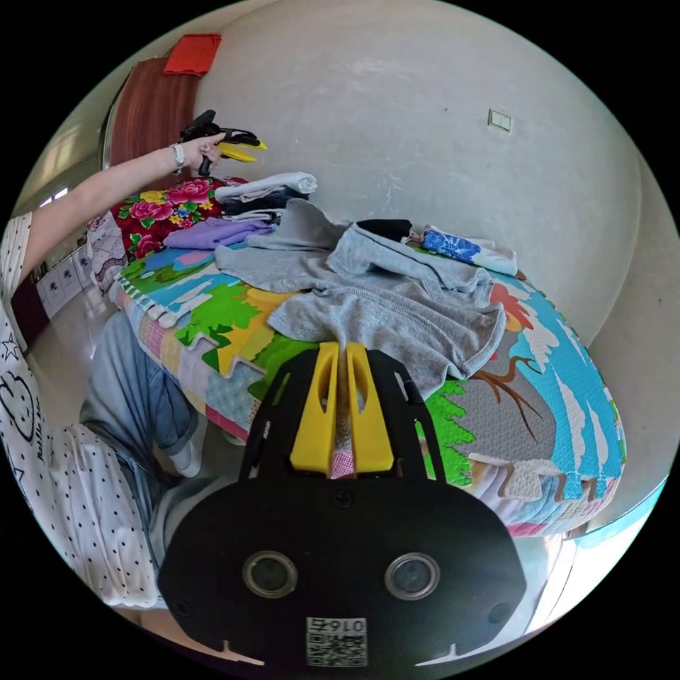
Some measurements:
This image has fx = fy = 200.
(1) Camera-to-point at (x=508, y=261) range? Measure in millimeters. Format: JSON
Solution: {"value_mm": 527}
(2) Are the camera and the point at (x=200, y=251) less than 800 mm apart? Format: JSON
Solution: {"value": true}
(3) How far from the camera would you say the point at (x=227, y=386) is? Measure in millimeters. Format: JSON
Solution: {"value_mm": 205}
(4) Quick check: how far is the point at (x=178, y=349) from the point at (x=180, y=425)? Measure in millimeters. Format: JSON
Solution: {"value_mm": 518}
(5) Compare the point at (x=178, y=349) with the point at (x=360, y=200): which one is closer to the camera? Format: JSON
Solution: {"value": "point at (x=178, y=349)"}
